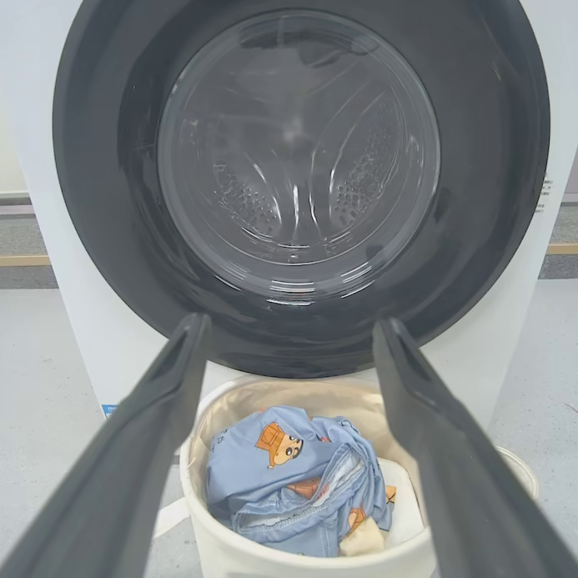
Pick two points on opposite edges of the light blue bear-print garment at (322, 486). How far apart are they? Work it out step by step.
True span ≈ 20.3 cm
Opposite edges: (208, 461), (386, 500)
Span in the image = √((386 − 208)² + (500 − 461)²) = 182 px
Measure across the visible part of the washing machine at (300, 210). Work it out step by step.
True span ≈ 58.8 cm
Opposite edges: (35, 210), (557, 210)
Span in the image = 557 − 35 = 522 px
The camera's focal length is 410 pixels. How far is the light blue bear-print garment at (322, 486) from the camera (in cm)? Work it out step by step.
Distance from the camera = focal length × true span ÷ span in the image = 410 × 20.3 ÷ 182 = 45.7 cm
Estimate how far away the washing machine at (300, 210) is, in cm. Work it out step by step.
Distance from the camera = focal length × true span ÷ span in the image = 410 × 58.8 ÷ 522 = 46.2 cm
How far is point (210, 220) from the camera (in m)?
0.484
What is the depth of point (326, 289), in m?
0.515
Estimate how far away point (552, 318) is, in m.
1.067
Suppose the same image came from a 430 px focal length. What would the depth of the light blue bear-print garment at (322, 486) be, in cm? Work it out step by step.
Distance from the camera = focal length × true span ÷ span in the image = 430 × 20.3 ÷ 182 = 48.0 cm
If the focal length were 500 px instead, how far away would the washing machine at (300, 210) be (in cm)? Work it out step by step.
Distance from the camera = focal length × true span ÷ span in the image = 500 × 58.8 ÷ 522 = 56.3 cm
